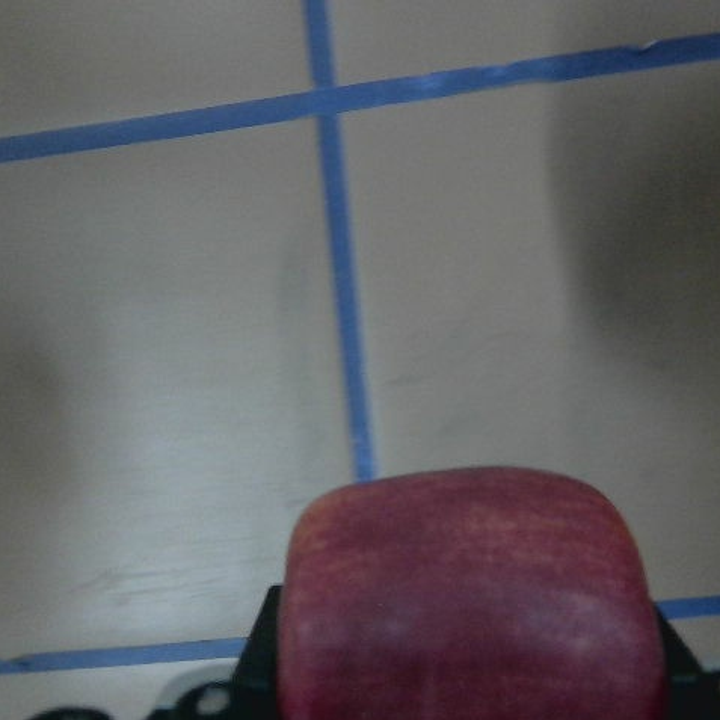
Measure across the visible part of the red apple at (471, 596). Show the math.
Physical size ≈ 7.2 cm
Edge pixels: (283, 596), (648, 596)
Size in the image = 648 - 283 = 365 px
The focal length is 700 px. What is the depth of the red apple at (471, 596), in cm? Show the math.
Depth = focal length · physical size / size in the image = 700 · 7.2 / 365 = 13.8 cm
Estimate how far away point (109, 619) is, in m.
0.334
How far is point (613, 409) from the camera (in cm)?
30.3
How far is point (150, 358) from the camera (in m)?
0.309
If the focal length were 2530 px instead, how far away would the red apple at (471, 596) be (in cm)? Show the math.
Depth = focal length · physical size / size in the image = 2530 · 7.2 / 365 = 49.9 cm
